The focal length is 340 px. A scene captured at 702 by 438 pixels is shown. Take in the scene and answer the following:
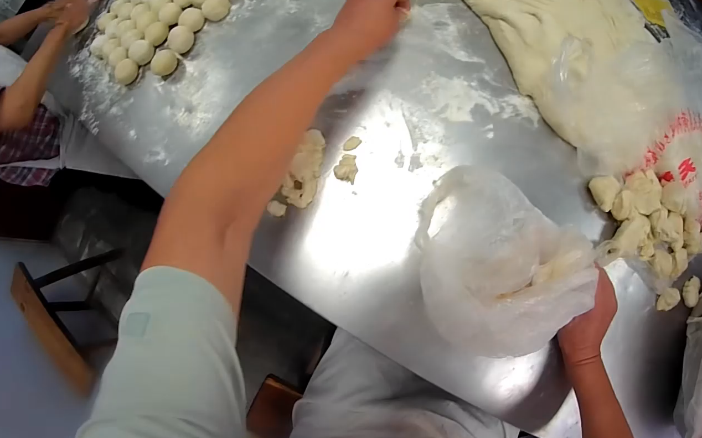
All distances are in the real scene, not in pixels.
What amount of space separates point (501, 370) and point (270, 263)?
0.335 metres

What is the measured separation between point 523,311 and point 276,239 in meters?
0.301

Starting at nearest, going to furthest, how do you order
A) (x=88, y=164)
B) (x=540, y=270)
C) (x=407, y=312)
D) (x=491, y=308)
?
(x=491, y=308) < (x=540, y=270) < (x=407, y=312) < (x=88, y=164)

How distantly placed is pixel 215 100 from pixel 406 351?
0.435 m

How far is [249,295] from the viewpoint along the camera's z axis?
132.9 centimetres

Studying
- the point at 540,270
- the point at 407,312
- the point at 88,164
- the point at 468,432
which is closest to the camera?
the point at 540,270

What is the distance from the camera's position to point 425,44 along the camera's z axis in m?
0.427

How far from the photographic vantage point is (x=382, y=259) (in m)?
0.411

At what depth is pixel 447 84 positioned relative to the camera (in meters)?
0.422

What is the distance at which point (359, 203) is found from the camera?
1.373 ft

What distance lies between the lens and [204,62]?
1.501ft

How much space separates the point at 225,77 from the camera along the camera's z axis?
17.79 inches

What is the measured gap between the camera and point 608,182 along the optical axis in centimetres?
36.1

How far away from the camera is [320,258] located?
0.419m

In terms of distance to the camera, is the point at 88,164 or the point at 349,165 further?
the point at 88,164

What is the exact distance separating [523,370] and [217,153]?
0.441 m

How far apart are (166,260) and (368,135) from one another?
0.951 feet

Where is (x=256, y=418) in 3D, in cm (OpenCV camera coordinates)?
(-17.6, 38.0, 54.8)

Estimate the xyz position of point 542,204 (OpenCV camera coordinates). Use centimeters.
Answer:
(25.0, -1.9, 39.4)

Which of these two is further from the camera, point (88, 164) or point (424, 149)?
point (88, 164)

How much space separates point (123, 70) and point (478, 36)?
0.568 metres

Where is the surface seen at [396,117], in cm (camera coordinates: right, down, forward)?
(5.9, -13.0, 42.3)

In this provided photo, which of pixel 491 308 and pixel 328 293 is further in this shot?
pixel 328 293
